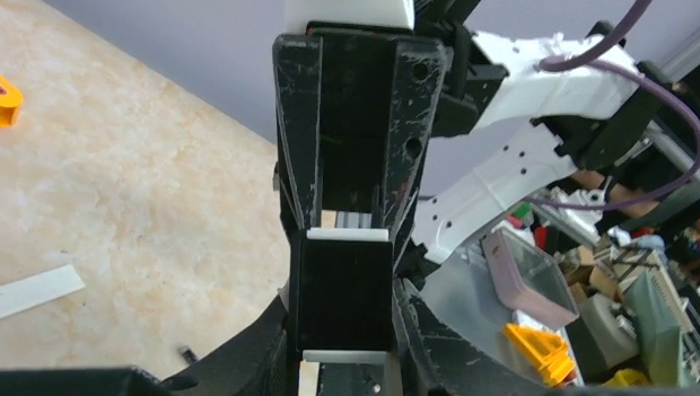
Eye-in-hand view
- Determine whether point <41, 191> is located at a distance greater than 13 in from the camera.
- yes
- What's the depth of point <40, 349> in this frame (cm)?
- Maybe 40.1 cm.
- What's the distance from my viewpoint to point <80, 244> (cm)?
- Around 48.9 cm.
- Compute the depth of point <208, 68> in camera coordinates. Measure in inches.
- Depth: 32.2 in.
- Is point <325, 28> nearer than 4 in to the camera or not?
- no
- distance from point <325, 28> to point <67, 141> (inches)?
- Roughly 18.3 in in a straight line.
